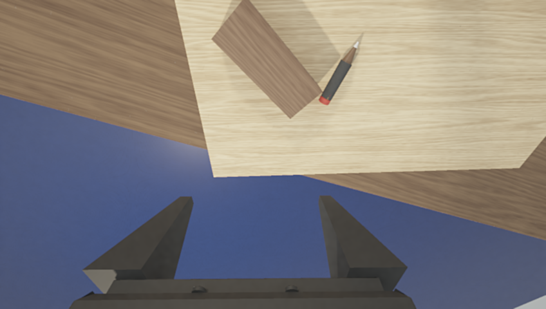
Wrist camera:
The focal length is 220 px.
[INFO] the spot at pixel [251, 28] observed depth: 238 millimeters
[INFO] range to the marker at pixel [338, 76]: 289 millimeters
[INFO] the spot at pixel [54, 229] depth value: 1790 millimeters
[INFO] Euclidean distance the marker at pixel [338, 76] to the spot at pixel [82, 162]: 1754 millimeters
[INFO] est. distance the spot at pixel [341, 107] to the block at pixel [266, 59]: 142 millimeters
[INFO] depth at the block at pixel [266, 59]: 257 millimeters
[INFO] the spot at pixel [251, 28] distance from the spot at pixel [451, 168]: 436 millimeters
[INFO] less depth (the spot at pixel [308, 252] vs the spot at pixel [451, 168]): the spot at pixel [451, 168]
